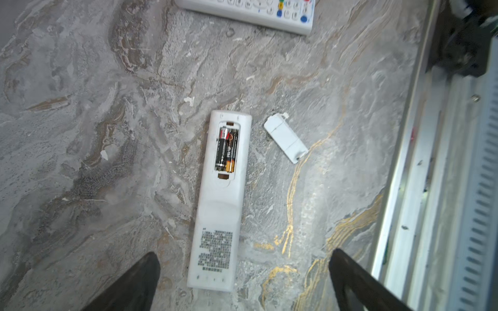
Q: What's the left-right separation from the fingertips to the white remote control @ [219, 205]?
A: The lateral shift required before the jaws line up with the white remote control @ [219, 205] is 24 mm to the left.
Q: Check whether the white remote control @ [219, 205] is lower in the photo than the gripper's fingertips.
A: No.
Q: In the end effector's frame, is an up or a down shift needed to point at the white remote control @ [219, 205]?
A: To aim directly at the white remote control @ [219, 205], the end effector must shift, in its own frame, down.
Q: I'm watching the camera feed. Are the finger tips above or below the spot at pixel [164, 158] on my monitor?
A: In the image, the finger tips are below the spot at pixel [164, 158].
